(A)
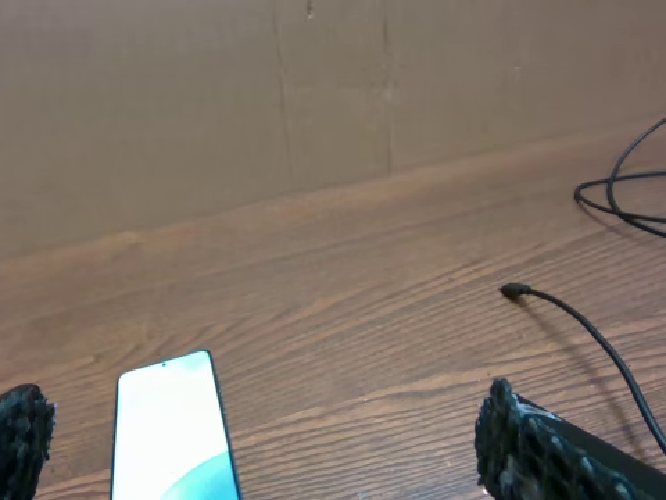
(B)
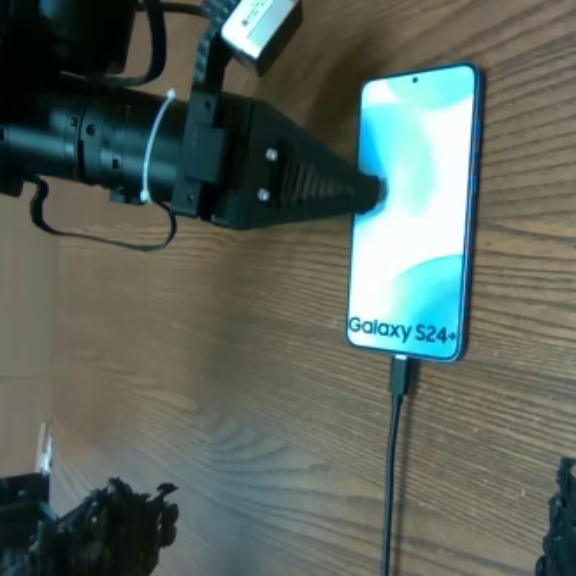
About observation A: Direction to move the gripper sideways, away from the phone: right.
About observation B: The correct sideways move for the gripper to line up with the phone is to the right.
